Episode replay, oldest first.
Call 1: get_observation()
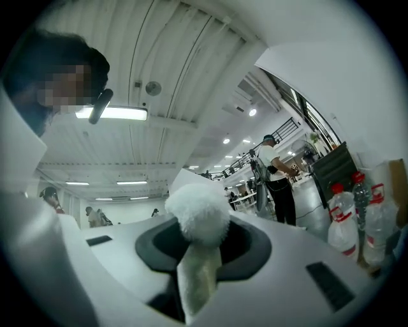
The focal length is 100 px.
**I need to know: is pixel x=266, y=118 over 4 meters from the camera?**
Yes

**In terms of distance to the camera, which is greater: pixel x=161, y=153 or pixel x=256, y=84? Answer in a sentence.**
In terms of distance to the camera, between pixel x=161, y=153 and pixel x=256, y=84 the larger belongs to pixel x=256, y=84.

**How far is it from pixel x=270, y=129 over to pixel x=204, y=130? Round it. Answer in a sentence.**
The distance of pixel x=270, y=129 from pixel x=204, y=130 is about 5.8 meters.

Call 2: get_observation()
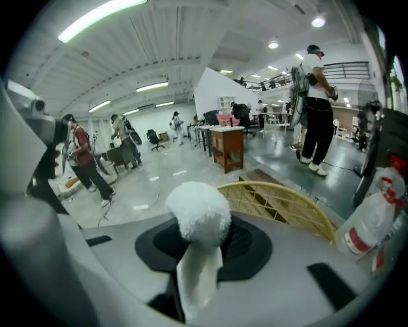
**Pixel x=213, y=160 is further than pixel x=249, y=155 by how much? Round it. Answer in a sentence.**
The camera's distance to pixel x=213, y=160 is greater than its distance to pixel x=249, y=155 by 0.6 meters.

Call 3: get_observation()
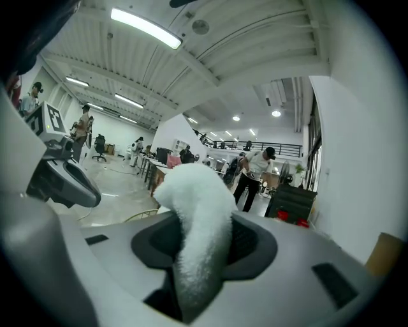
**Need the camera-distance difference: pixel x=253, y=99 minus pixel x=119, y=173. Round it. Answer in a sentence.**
The depth of pixel x=253, y=99 exceeds that of pixel x=119, y=173 by 1.8 meters.

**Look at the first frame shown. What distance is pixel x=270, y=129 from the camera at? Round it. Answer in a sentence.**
The photo places pixel x=270, y=129 at a depth of 5.5 meters.

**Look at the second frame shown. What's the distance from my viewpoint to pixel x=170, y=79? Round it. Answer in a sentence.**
Pixel x=170, y=79 lies at roughly 3.0 meters from the camera.

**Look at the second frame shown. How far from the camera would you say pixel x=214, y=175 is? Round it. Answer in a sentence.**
Pixel x=214, y=175 sits 1.7 meters from the camera.

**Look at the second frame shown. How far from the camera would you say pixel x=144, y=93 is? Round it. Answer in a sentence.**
The photo places pixel x=144, y=93 at a depth of 3.4 meters.

